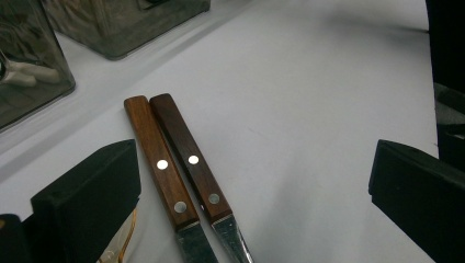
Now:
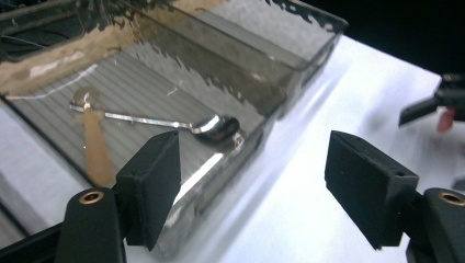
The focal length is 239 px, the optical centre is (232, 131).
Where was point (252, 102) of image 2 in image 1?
out of view
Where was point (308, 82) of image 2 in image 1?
out of view
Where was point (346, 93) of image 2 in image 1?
out of view
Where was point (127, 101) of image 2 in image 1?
out of view
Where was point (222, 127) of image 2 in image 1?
out of view
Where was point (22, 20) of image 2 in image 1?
out of view
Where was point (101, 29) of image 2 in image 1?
out of view
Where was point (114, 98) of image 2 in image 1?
out of view
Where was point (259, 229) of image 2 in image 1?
[202, 50]
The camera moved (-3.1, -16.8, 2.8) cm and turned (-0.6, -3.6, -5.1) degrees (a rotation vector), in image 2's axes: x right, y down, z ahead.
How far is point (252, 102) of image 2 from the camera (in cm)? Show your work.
Match in image 1: out of view, so can't triangulate
Depth ≈ 23.5 cm
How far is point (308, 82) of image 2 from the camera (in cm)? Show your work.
Match in image 1: out of view, so can't triangulate
Depth ≈ 31.2 cm
